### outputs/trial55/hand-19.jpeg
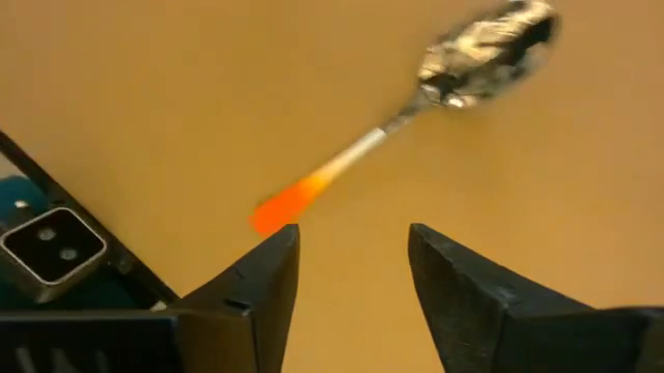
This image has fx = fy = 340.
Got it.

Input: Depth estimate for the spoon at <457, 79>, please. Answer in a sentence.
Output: The z-distance from the camera to the spoon at <457, 79> is 5.9 in.
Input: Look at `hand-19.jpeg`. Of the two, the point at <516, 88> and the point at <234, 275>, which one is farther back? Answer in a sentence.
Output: Of the point at <516, 88> and the point at <234, 275>, the one with the larger depth is the point at <516, 88>.
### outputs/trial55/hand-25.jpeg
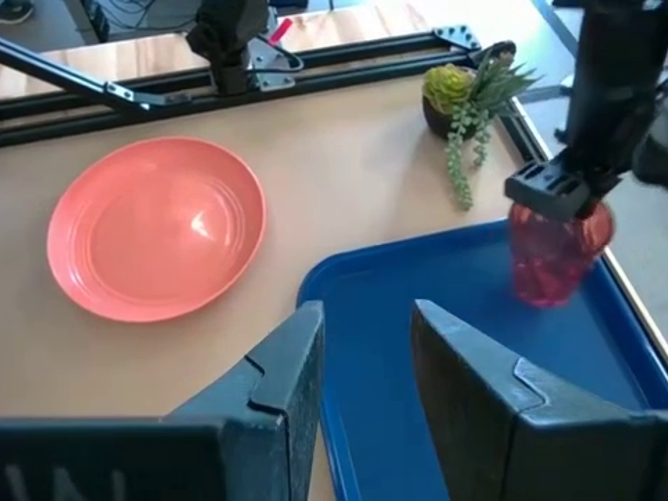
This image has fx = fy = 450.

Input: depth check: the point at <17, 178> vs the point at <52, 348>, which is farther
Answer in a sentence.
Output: Between the point at <17, 178> and the point at <52, 348>, the object deeper in the scene is the point at <17, 178>.
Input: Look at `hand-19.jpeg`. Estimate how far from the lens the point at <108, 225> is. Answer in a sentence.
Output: From the lens, the point at <108, 225> is about 10.2 in away.
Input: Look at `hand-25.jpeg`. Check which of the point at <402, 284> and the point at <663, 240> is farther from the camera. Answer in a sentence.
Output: Ranking the point at <402, 284> and the point at <663, 240> by depth, the farther comes out as the point at <663, 240>.
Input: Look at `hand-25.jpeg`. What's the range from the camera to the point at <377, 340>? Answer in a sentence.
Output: Relative to the camera, the point at <377, 340> sits at a depth of 20.2 in.
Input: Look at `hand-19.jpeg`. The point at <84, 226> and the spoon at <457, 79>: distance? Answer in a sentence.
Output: The 3D distance between the point at <84, 226> and the spoon at <457, 79> comes to 10.6 in.
